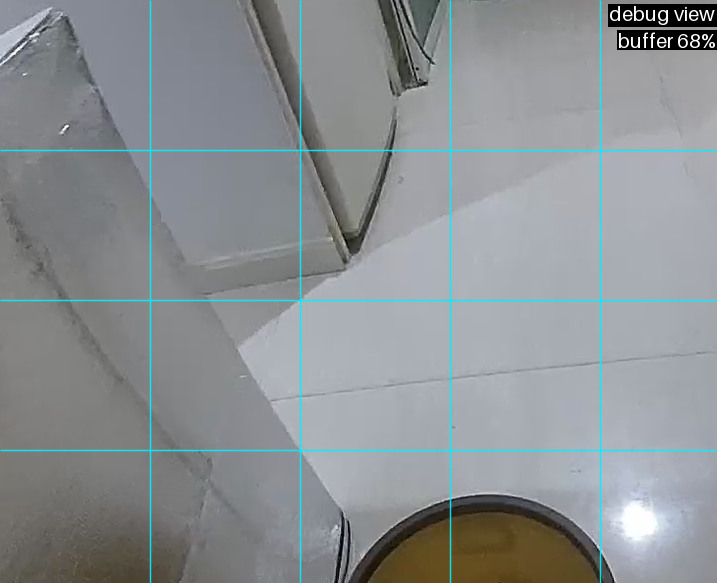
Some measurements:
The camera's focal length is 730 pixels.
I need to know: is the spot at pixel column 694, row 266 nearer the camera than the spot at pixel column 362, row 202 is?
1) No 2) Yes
2) Yes
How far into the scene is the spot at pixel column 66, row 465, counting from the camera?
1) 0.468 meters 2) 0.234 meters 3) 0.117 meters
1) 0.468 meters
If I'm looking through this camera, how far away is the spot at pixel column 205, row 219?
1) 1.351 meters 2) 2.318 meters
1) 1.351 meters
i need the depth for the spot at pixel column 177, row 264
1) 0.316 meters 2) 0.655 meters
2) 0.655 meters
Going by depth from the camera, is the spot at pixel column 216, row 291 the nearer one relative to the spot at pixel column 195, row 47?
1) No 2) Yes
1) No
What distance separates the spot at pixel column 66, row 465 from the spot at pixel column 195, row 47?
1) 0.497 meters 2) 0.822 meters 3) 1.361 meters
2) 0.822 meters
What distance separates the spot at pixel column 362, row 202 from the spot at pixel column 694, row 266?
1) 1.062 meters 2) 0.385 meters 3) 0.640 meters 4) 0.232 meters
3) 0.640 meters
